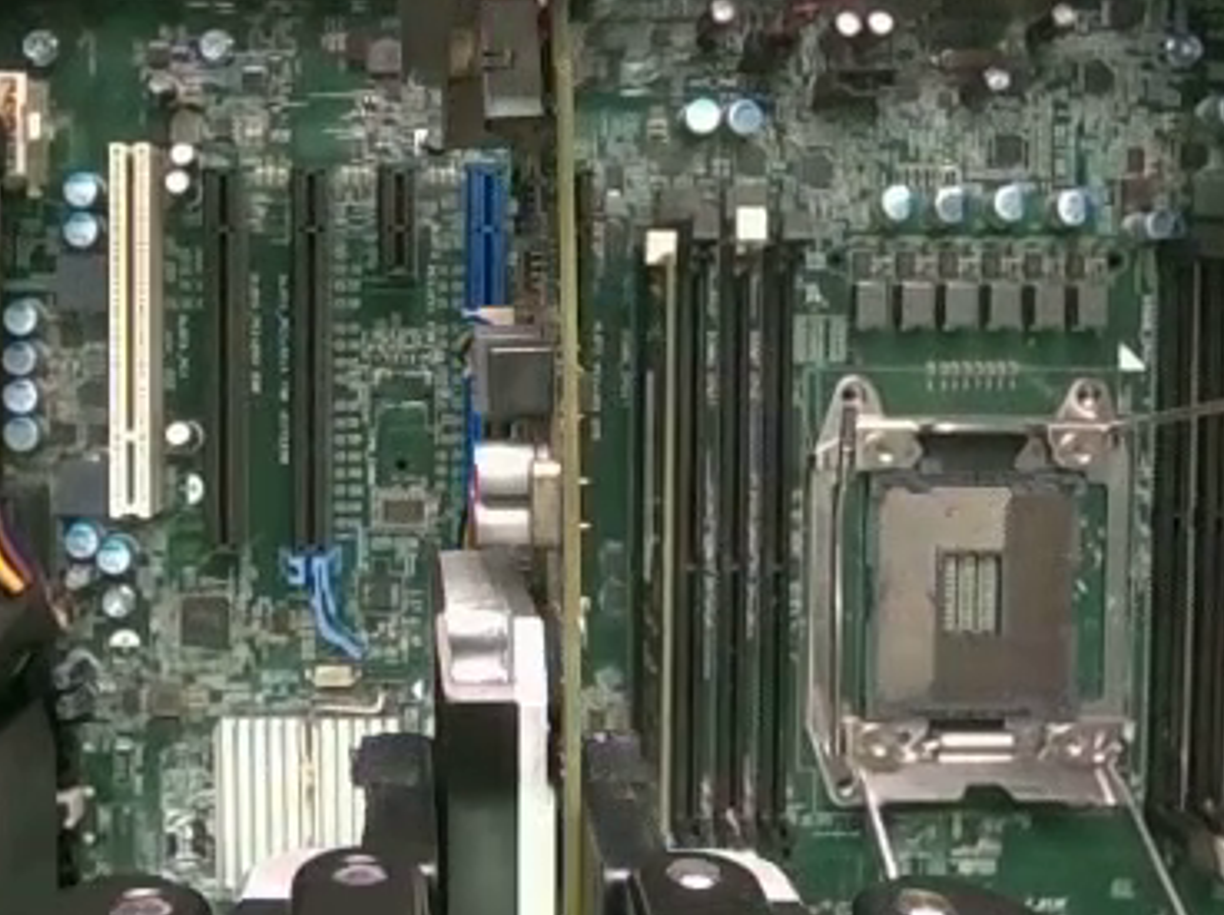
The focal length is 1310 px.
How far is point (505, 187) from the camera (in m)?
0.308
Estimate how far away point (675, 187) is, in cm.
30.6
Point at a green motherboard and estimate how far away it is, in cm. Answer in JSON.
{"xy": [263, 790], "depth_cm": 30.9}
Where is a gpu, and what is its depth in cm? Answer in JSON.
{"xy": [502, 890], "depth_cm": 13.0}
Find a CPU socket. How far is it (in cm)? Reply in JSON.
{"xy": [960, 591], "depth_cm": 31.2}
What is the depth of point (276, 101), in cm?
31.1
